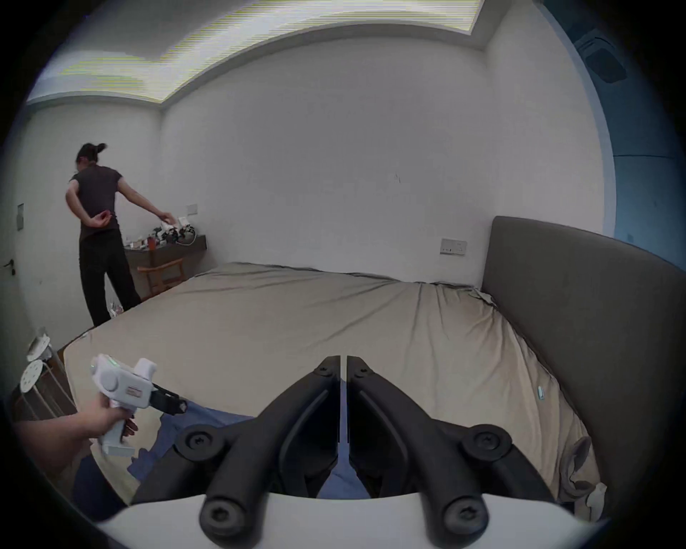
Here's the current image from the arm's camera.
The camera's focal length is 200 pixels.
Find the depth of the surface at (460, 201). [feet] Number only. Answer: 3.5
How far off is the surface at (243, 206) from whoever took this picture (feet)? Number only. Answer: 4.6
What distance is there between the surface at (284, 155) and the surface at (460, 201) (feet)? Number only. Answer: 3.9
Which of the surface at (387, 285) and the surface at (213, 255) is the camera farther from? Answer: surface at (213, 255)
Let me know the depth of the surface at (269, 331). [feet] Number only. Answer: 2.4
